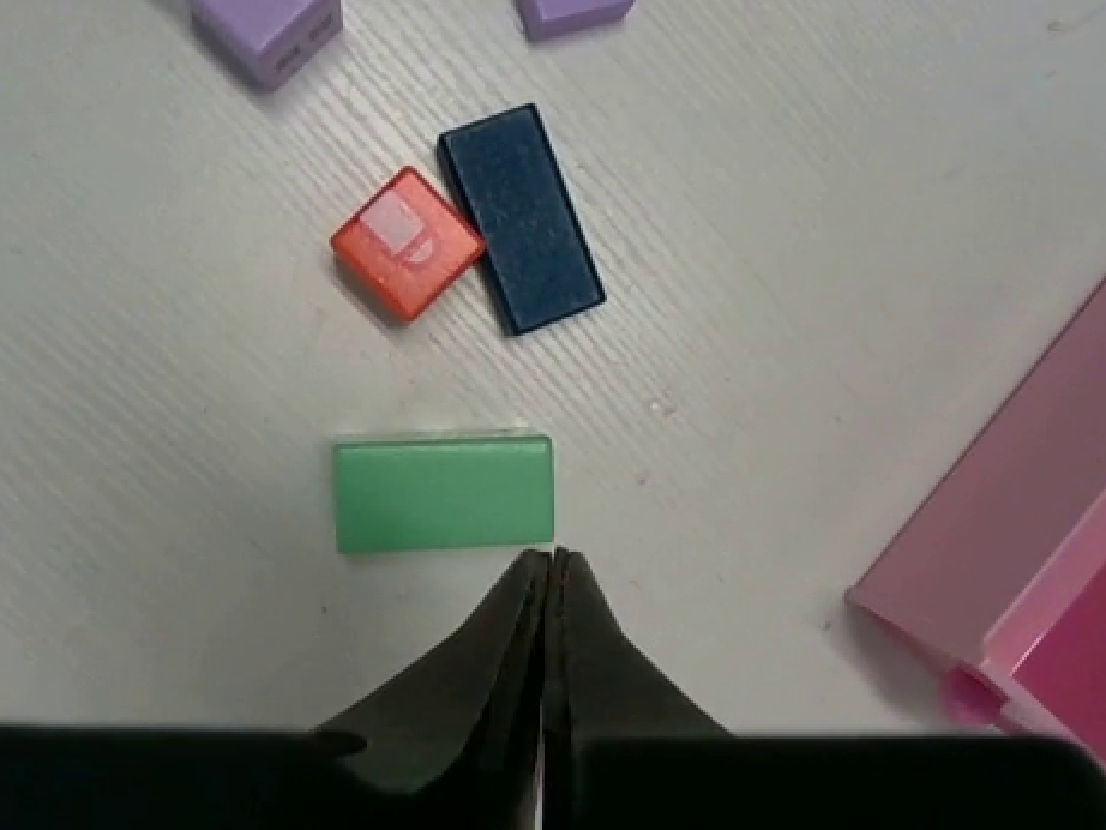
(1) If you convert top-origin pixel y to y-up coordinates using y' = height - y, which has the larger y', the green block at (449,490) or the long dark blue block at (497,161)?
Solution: the long dark blue block
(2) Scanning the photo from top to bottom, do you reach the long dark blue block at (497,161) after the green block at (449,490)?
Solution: no
